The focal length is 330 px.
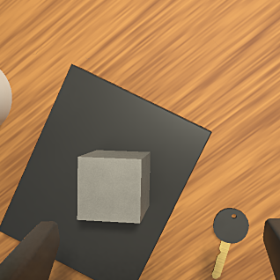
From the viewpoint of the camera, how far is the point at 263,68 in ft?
0.82

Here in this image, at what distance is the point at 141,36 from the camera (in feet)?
0.87

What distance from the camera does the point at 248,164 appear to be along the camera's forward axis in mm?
259

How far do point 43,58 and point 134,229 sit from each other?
0.15 m

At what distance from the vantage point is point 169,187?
24.6cm

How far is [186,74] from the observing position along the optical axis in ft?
0.86

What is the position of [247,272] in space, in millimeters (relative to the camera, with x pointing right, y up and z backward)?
(87, -107, -265)

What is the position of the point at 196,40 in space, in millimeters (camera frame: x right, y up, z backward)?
(45, 78, -258)

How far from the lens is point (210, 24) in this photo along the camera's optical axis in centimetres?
25.6

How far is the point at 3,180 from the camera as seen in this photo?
0.965ft

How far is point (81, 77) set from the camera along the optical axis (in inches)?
9.87

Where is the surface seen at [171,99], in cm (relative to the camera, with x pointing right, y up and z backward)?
(2.5, 3.3, -26.5)

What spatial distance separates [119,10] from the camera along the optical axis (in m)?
0.27
